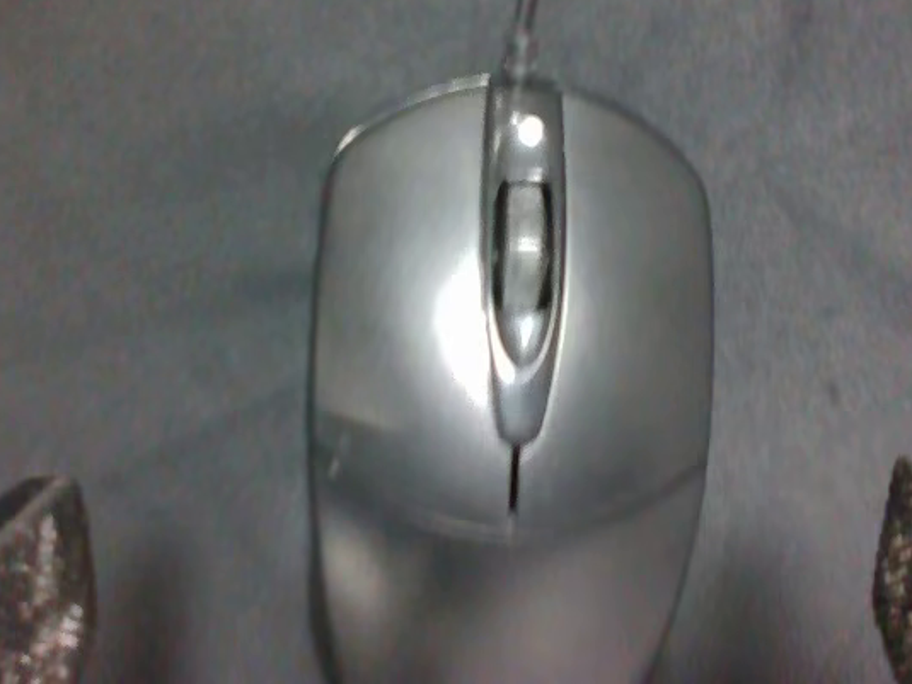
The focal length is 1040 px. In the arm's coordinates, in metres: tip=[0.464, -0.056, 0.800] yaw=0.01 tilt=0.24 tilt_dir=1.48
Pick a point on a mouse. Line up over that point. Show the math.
Mouse: at (510, 360)
Spot straight below the gripper: (464, 476)
Gap right in the image ~ 0.006 m
Gap up in the image ~ 0.016 m
Image right, in the arm's axes = (cos(yaw), sin(yaw)) = (cos(0.01), sin(0.01)) = (1.000, 0.010)
Image up, in the arm's axes = (-sin(yaw), cos(yaw)) = (-0.010, 1.000)
Move = gap right * image right + gap up * image up = 0.006 * (1.000, 0.010) + 0.016 * (-0.010, 1.000) = (0.006, 0.016) m
Target = tip + move = (0.464, -0.056) + (0.006, 0.016) = (0.470, -0.040) m
Distance to move = sqrt(0.006**2 + 0.016**2) = 0.017 m
Already lined up (within 0.02 m)? 0.017 < 0.02, so yes
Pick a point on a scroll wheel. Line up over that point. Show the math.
Scroll wheel: at (522, 278)
Spot straight below the gripper: (464, 476)
Gap right in the image ~ 0.008 m
Gap up in the image ~ 0.027 m
Image right, in the arm's axes = (cos(yaw), sin(yaw)) = (cos(0.01), sin(0.01)) = (1.000, 0.010)
Image up, in the arm's axes = (-sin(yaw), cos(yaw)) = (-0.010, 1.000)
Move = gap right * image right + gap up * image up = 0.008 * (1.000, 0.010) + 0.027 * (-0.010, 1.000) = (0.008, 0.027) m
Target = tip + move = (0.464, -0.056) + (0.008, 0.027) = (0.472, -0.029) m
Distance to move = sqrt(0.008**2 + 0.027**2) = 0.028 m
Already lined up (within 0.02 m)? 0.028 >= 0.02, so no
